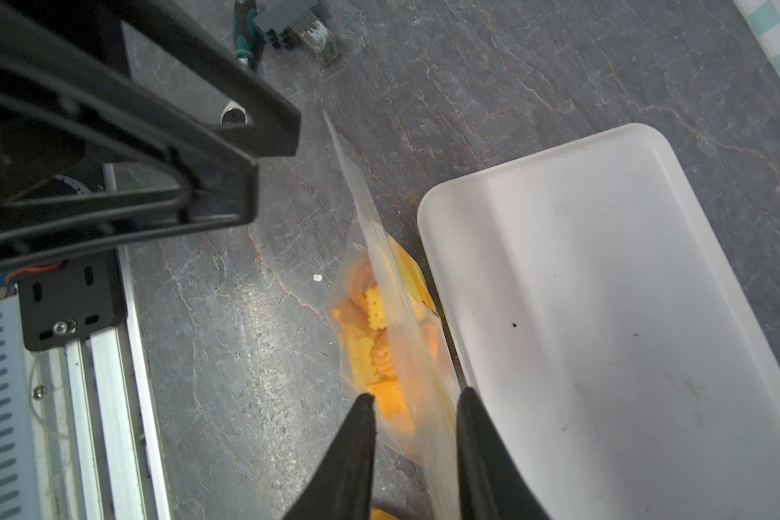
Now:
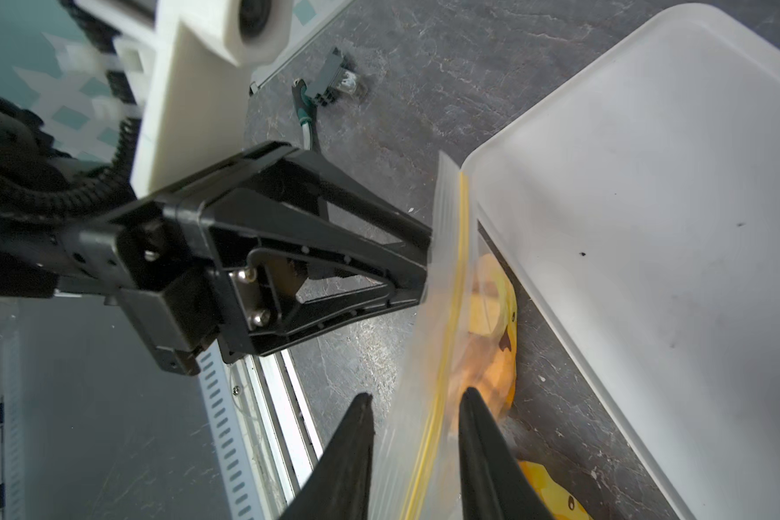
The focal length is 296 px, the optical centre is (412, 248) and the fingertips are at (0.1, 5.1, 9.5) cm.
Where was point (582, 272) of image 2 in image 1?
[509, 341]
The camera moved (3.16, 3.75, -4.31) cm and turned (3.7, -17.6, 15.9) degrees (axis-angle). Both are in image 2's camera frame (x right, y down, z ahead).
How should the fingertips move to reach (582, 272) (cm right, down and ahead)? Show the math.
Match in image 1: (509, 341)
Lens distortion: small
Without the rotation = (509, 341) rotated by (-3.7, 17.6, -15.9) degrees = (659, 331)
Parallax in x = 659 - 582 = 77 px
Pixels from centre = 659 - 412 = 247 px
Depth = (focal length * move right - pixels from centre * move ahead) / parallax = (296 * 3.16 - 247 * (-4.31)) / 77 = (935.36 - (-1064.57)) / 77 = 1999.93 / 77 = 26.0 cm
Right of the camera = (x - centre x) * depth / focal length = (582 - 412) * 26.0 / 296 = 14.9 cm
Down from the camera = (y - centre y) * depth / focal length = (272 - 248) * 26.0 / 296 = 2.1 cm
From the fingertips = (right, down, depth) - fingertips = (14.9, 2.1, 26.0) - (0.1, 5.1, 9.5) = (14.8, -3.0, 16.5) cm
Would the fingertips close on that exact spot? no
